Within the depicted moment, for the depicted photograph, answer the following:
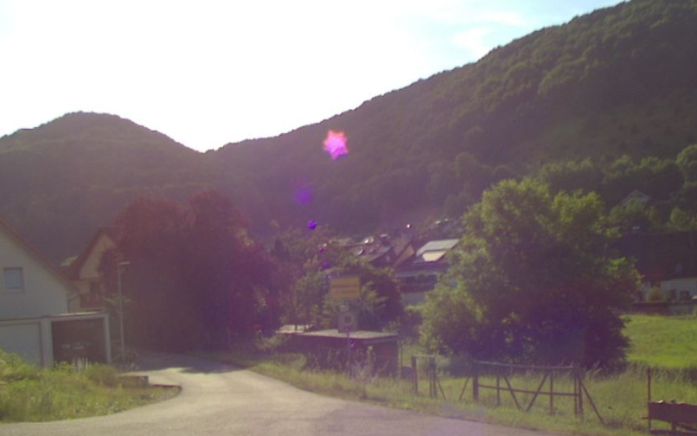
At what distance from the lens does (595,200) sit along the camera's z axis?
135ft

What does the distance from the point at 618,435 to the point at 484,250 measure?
98.0 feet

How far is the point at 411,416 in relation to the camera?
585 inches

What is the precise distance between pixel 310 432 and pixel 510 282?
28.3m

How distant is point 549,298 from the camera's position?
126 feet

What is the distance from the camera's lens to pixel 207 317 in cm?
4900

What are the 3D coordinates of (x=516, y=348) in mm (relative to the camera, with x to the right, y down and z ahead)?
(7615, 5748, 38795)

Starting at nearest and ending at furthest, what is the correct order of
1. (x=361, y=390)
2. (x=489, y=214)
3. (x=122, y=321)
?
(x=361, y=390), (x=489, y=214), (x=122, y=321)

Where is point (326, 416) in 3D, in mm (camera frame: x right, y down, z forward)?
(-362, 3254, 14298)

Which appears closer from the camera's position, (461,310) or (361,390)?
(361,390)

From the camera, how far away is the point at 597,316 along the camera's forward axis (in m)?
40.5

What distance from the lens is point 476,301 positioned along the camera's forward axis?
3784cm

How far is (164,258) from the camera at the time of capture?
168 ft

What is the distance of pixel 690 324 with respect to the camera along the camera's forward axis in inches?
2763

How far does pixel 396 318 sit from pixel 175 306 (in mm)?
22243

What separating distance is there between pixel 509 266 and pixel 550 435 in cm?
2647

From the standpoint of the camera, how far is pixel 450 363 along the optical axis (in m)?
36.9

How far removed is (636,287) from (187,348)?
2751 centimetres

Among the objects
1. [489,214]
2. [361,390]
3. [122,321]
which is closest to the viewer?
[361,390]

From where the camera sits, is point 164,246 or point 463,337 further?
point 164,246

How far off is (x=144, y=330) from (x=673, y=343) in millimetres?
34301

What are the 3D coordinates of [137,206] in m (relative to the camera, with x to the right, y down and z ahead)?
(-13.46, -0.71, 55.28)

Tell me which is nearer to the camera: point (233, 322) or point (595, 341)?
point (595, 341)
